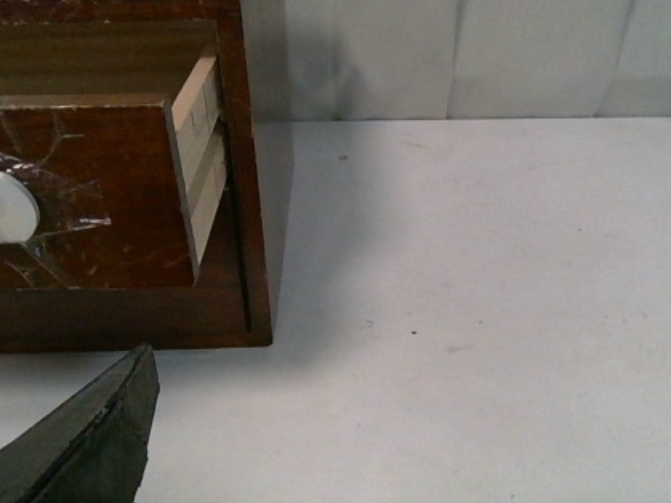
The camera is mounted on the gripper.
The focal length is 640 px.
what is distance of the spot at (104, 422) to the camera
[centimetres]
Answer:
8.4 cm.
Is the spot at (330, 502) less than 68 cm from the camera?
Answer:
Yes.
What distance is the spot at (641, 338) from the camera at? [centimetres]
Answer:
40.4 cm.
